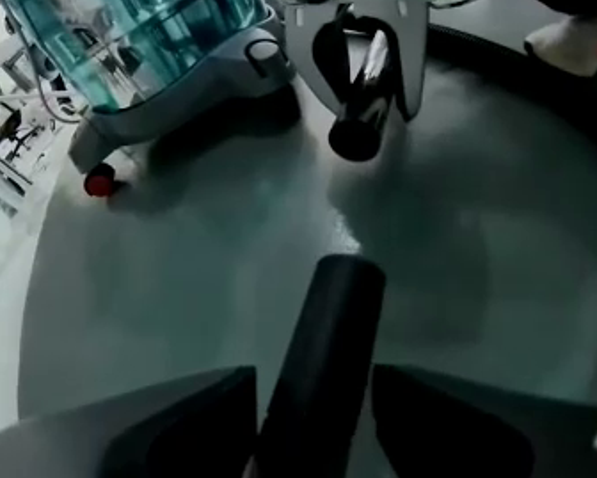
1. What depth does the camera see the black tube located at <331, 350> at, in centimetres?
8.2 cm
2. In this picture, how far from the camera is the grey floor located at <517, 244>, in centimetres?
16.0 cm
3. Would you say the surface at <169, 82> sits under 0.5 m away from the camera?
yes
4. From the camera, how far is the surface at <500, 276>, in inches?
6.1 in
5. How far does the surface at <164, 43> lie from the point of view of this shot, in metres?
0.227 m
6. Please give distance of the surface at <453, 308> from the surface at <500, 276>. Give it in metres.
0.041 m
